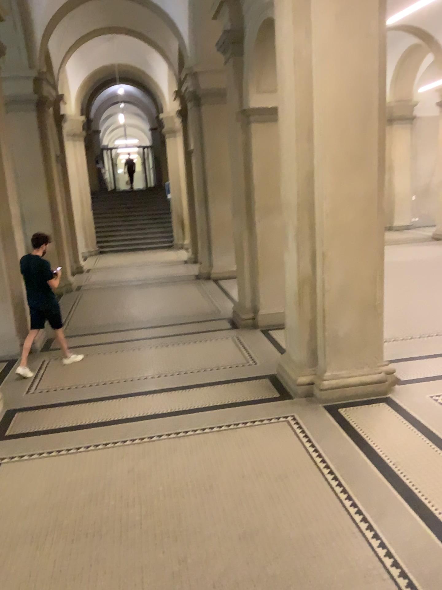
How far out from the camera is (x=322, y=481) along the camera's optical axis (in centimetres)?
364

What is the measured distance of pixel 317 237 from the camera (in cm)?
466

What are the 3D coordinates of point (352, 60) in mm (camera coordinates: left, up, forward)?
(-1157, 2069, 4336)

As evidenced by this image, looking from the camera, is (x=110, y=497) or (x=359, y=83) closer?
(x=110, y=497)

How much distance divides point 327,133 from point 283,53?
0.93 metres

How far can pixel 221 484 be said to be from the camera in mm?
3693

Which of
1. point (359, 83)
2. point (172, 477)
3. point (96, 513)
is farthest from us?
point (359, 83)

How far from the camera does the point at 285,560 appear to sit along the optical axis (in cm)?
291

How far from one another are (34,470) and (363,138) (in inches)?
161

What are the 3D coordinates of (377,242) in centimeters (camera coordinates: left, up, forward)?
(-152, 50, 477)

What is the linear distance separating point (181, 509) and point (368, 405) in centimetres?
223

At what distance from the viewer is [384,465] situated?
379 centimetres

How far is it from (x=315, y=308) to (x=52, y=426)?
2791 mm

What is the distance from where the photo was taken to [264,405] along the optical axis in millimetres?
4930

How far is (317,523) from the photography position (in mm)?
3211

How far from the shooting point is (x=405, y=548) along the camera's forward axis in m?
2.95

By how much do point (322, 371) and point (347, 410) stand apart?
462 millimetres

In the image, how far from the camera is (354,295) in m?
4.86

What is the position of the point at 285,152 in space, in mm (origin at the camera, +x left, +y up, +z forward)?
(-620, 1376, 4766)

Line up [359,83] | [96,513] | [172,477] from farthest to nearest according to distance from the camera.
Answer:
[359,83] → [172,477] → [96,513]

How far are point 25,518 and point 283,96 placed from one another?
419cm

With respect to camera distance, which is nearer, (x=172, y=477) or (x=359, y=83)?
(x=172, y=477)
